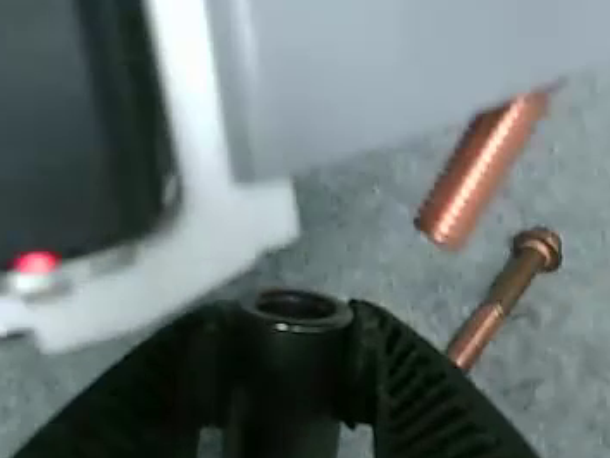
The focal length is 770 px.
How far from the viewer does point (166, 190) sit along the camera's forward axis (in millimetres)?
84

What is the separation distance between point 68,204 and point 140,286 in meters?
0.014

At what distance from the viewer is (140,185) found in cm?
8.0

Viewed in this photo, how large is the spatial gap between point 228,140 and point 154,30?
1.4 cm

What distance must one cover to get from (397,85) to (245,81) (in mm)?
19

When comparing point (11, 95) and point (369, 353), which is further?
point (369, 353)

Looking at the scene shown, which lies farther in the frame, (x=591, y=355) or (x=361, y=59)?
(x=591, y=355)

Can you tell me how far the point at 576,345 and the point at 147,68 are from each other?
0.248 metres

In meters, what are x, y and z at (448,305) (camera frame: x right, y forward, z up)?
(0.055, 0.298, -0.029)

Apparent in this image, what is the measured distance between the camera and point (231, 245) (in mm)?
88

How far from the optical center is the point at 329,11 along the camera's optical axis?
0.264 feet

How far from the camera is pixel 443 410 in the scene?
10.1cm

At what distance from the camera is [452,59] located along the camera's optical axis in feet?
0.295

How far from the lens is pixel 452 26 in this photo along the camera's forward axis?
8.9cm

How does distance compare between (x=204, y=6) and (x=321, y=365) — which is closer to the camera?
(x=204, y=6)

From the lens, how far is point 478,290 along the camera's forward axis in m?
0.304

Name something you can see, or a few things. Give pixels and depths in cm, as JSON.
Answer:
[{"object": "black cylindrical sleeve", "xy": [283, 438], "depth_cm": 11.8}]

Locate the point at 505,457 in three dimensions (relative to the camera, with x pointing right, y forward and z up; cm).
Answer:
(2.3, 9.1, -2.6)
